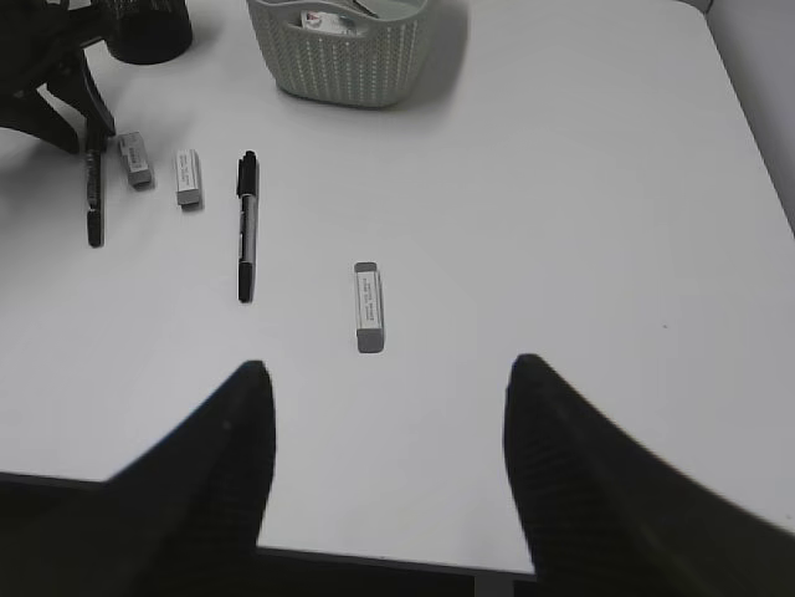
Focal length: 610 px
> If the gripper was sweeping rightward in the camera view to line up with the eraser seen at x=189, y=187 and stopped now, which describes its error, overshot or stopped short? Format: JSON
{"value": "overshot"}
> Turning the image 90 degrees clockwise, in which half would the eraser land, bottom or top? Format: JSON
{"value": "top"}
